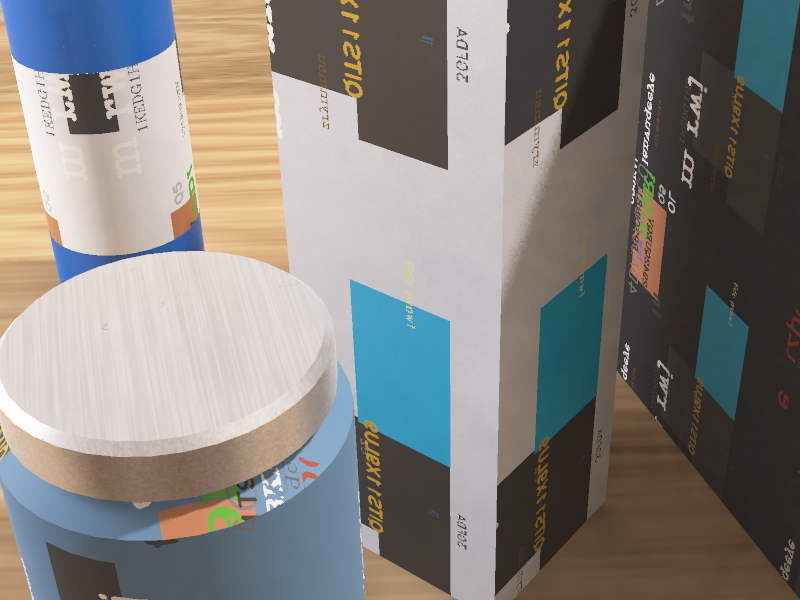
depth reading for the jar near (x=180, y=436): 23.0cm
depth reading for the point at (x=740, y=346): 38.9cm
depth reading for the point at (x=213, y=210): 59.3cm
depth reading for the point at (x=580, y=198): 33.3cm
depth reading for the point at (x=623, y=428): 45.5cm
